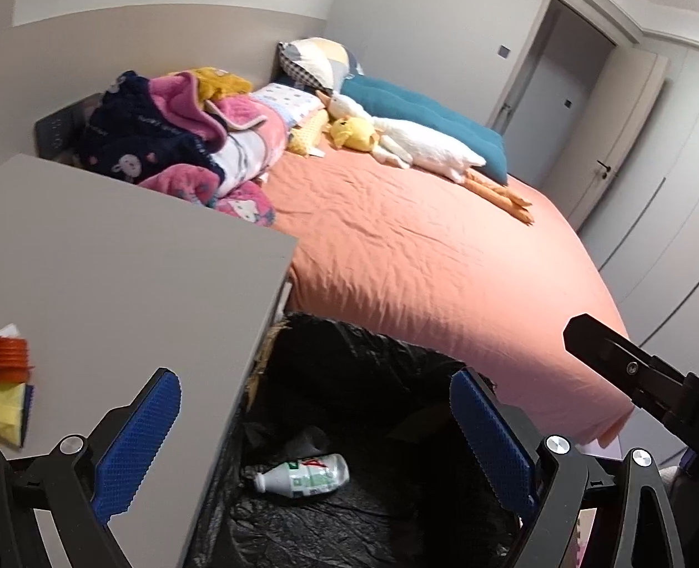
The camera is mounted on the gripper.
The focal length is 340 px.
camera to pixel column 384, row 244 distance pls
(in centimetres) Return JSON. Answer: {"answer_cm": 96}
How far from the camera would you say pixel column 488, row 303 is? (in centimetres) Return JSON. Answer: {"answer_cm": 94}
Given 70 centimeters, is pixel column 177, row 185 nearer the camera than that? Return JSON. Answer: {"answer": true}
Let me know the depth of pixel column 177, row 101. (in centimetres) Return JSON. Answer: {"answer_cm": 46}
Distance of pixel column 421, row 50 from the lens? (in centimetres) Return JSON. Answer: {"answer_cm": 221}
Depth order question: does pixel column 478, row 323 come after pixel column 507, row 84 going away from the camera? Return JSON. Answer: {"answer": false}
